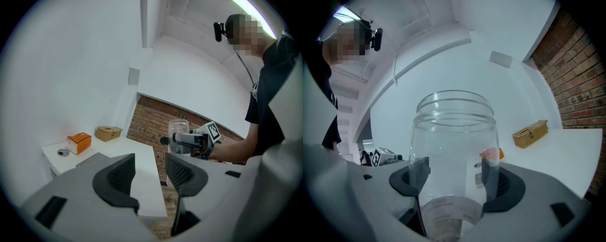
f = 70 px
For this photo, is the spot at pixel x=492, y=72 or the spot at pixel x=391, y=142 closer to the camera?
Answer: The spot at pixel x=492, y=72.
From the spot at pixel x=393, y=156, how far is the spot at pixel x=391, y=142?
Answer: Roughly 0.915 m.
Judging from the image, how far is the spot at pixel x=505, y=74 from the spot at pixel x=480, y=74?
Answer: Roughly 0.267 m.
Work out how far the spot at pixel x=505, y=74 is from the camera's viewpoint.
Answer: Roughly 0.558 m.
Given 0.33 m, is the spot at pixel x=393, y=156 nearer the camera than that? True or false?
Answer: True.
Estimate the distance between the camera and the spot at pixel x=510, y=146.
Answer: Roughly 0.503 m.
